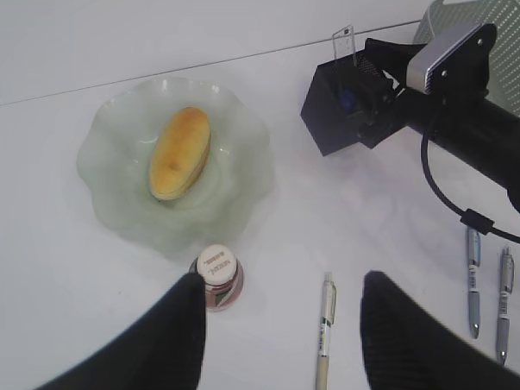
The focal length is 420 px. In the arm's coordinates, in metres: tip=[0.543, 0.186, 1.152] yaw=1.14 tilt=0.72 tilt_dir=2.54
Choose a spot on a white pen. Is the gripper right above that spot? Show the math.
White pen: pixel (325, 339)
Spot straight below the gripper: (227, 332)
Offset right in the image ≈ 0.111 m
Offset up in the image ≈ -0.006 m
Image right, in the arm's axes = (cos(yaw), sin(yaw)) = (cos(1.14), sin(1.14)) = (0.418, 0.909)
Image up, in the arm's axes = (-sin(yaw), cos(yaw)) = (-0.909, 0.418)
Move = offset right × image right + offset up × image up = 0.111 × (0.418, 0.909) + (-0.006) × (-0.909, 0.418) = (0.052, 0.098) m
Target = tip + move = (0.543, 0.186) + (0.052, 0.098) = (0.595, 0.284) m
Length of the move = √(0.052² + 0.098²) = 0.111 m
Lined up (within 0.02 m)? 0.111 ≥ 0.02, so no
